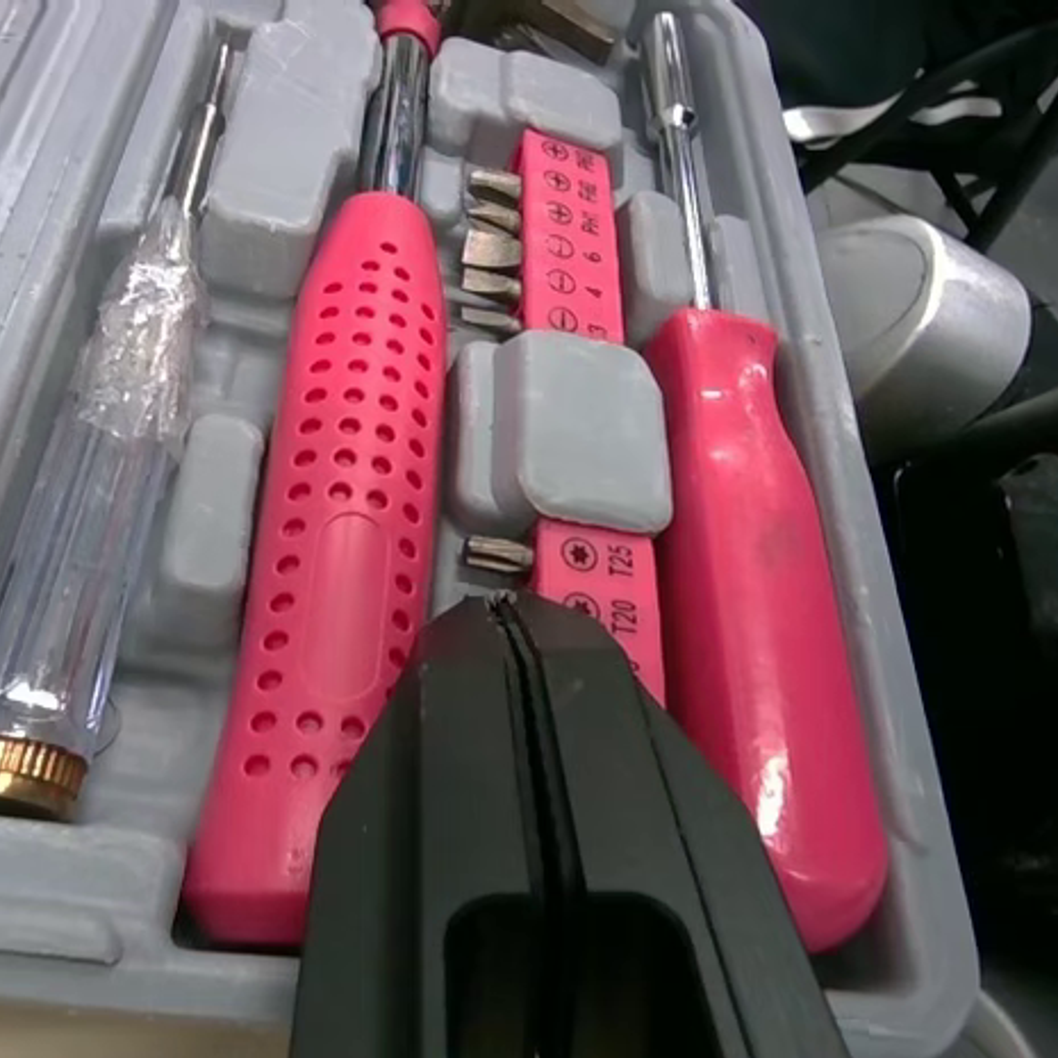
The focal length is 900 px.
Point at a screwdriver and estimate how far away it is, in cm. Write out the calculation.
Pixel: (349, 499)
Edges: (270, 461), (438, 494)
Span in pixels = sqrt((438 - 270)^2 + (494 - 461)^2) = 171 px
True span: about 2.0 cm
Distance from the camera = focal length * true span / span in pixels = 900 * 2.0 / 171 = 10.5 cm
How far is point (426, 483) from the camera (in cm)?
10.7
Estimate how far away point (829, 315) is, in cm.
13.8
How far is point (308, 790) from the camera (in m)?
0.08
